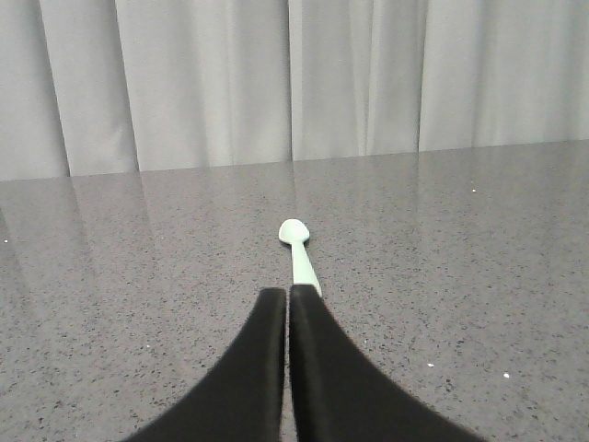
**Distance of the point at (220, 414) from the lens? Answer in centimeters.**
Looks like 6.3 cm.

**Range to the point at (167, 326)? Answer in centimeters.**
Roughly 34.1 cm from the viewpoint.

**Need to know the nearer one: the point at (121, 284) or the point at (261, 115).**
The nearer one is the point at (121, 284).

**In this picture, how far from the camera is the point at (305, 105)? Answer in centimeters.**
Roughly 74.8 cm from the viewpoint.

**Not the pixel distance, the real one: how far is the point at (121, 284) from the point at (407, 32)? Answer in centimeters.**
60.8 cm or so.

